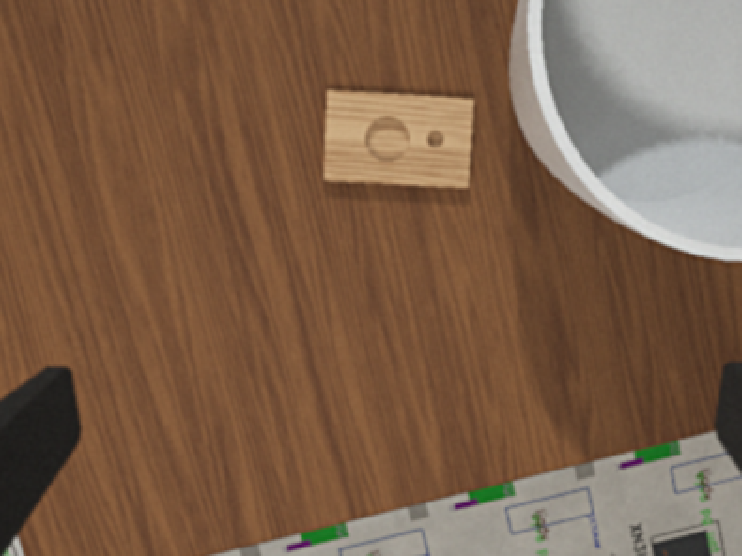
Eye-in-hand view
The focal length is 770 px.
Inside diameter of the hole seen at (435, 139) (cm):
0.9
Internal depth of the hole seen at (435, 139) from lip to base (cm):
0.6
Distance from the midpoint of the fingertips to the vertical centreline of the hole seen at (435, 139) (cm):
6.9
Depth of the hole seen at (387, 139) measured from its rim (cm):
0.5
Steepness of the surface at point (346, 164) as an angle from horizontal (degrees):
0
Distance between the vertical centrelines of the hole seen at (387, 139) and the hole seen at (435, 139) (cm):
2.6
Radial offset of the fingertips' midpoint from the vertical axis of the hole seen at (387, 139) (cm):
5.9
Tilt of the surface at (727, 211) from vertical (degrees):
9
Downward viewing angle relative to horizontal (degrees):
83
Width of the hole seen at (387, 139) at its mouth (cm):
2.3
